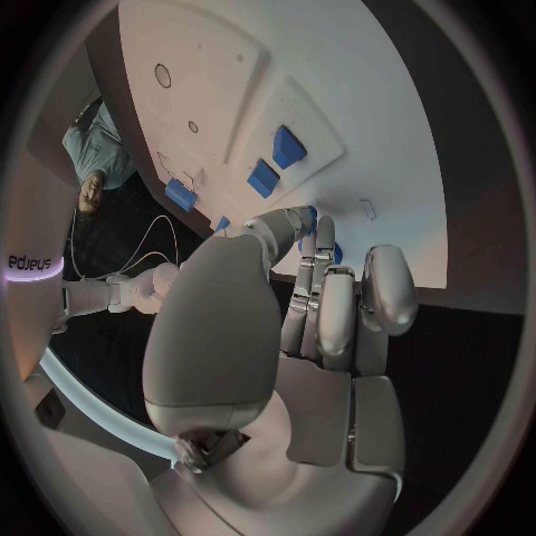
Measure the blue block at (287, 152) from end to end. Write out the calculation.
True size ≈ 1.8 cm
Opposite edges: (275, 138), (296, 161)
Size in the image = √((296 − 275)² + (161 − 138)²) = 31 px
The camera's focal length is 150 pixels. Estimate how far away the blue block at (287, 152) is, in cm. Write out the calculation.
Distance from the camera = focal length × true size / size in the image = 150 × 1.8 / 31 = 8.7 cm
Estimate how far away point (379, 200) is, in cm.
9.6
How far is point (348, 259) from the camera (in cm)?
18.4
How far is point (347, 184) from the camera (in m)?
0.103
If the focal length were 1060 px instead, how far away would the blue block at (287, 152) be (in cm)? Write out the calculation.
Distance from the camera = focal length × true size / size in the image = 1060 × 1.8 / 31 = 61.5 cm
